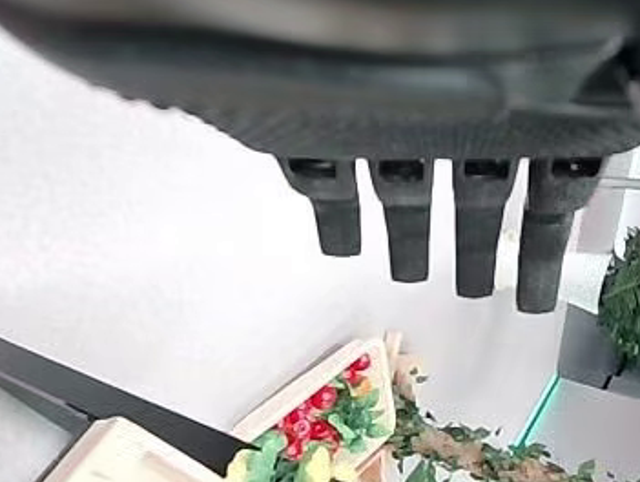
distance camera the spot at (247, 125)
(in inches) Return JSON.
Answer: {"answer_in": 3.1}
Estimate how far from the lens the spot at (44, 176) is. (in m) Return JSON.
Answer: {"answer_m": 0.793}
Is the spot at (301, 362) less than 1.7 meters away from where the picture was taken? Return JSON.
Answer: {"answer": true}
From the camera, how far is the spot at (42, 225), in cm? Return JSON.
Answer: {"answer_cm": 79.7}
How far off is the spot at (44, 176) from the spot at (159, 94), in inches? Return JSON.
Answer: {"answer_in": 31.0}
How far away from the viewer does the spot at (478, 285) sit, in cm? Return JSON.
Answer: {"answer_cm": 16.2}
